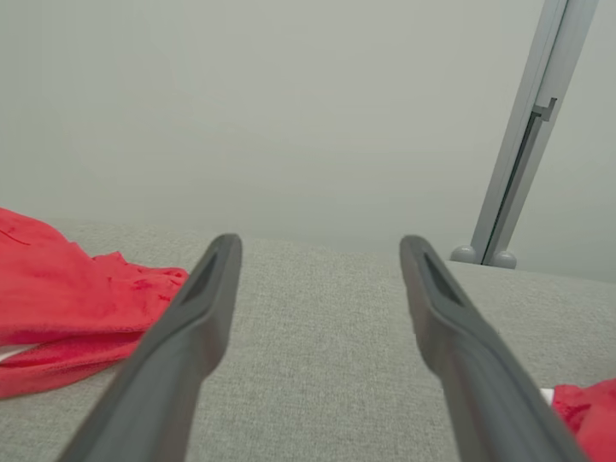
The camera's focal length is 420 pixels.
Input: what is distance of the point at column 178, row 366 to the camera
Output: 7.1 centimetres.
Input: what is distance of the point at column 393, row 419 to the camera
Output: 23.0 centimetres.
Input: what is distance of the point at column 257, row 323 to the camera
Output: 29.6 centimetres.
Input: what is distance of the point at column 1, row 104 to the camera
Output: 68.0 centimetres.
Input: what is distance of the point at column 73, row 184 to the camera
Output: 72.9 centimetres.
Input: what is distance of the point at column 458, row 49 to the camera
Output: 56.3 centimetres.
